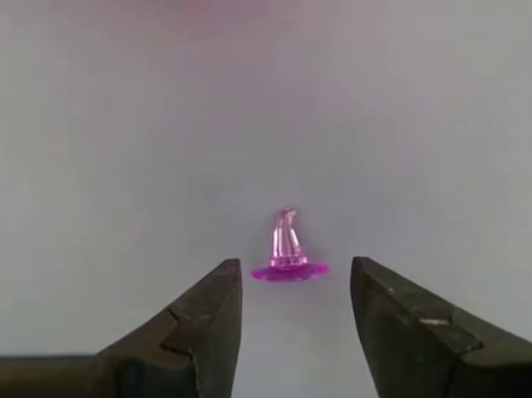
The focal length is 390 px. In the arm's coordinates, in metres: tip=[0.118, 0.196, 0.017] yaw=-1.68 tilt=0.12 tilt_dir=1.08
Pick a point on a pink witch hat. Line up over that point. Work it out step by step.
Pink witch hat: pixel (287, 250)
Where the gripper would land: (297, 256)
Error right in the image: about -0.003 m
Error up in the image: about 0.002 m
Image right, in the arm's axes = (cos(yaw), sin(yaw)) = (cos(-1.68), sin(-1.68)) = (-0.109, -0.994)
Image up, in the arm's axes = (-sin(yaw), cos(yaw)) = (0.994, -0.109)
Move = error right * image right + error up * image up = -0.003 * (-0.109, -0.994) + 0.002 * (0.994, -0.109) = (0.002, 0.003) m
New position = tip + move = (0.118, 0.196) + (0.002, 0.003) = (0.120, 0.199) m
Distance to move = sqrt(0.002^2 + 0.003^2) = 0.004 m
Lined up before moving (within 0.02 m)? 0.004 < 0.02, so yes
